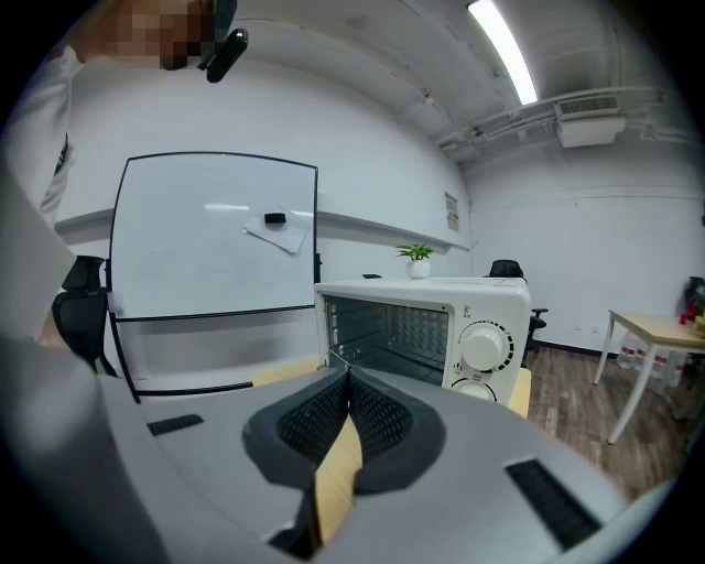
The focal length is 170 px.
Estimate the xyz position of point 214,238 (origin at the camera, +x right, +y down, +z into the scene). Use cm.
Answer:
(-68.2, -22.7, 66.8)

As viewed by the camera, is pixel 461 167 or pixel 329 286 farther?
pixel 461 167

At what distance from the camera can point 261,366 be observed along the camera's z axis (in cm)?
106.1

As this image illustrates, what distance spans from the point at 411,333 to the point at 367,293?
302mm

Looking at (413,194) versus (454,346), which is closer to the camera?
(454,346)

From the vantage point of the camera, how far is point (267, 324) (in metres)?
1.081

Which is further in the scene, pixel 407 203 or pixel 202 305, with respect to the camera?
pixel 407 203

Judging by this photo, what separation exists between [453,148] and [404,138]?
3.399ft

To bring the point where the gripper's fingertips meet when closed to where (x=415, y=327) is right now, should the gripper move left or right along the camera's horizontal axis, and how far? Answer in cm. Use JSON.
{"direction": "right", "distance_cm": 19.6}

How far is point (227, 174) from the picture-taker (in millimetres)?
657

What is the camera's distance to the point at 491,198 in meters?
2.081

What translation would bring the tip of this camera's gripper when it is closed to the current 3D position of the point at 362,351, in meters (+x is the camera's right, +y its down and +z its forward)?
(0.040, 0.157, 0.389)

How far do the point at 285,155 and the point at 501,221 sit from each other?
118.97 inches

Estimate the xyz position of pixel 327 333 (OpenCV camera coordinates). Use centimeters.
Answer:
(-6.5, 13.0, 43.0)

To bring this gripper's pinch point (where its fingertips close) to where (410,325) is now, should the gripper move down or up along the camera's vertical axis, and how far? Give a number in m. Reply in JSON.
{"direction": "down", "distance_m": 0.073}

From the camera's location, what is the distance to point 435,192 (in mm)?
1881

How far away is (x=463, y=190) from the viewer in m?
2.342

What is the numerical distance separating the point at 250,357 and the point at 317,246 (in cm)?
96.9

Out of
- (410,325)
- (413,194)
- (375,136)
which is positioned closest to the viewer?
(410,325)

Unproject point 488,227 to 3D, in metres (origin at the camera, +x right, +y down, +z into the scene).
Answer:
(2.244, -0.938, 2.209)

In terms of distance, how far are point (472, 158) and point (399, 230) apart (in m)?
2.307

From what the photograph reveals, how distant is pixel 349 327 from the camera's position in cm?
46.7

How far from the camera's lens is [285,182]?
0.830 m

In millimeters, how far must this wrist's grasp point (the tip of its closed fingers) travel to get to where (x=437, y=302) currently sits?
121

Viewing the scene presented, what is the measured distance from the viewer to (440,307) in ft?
0.552

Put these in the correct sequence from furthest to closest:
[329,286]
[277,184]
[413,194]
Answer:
1. [413,194]
2. [277,184]
3. [329,286]

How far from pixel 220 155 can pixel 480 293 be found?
118.7cm
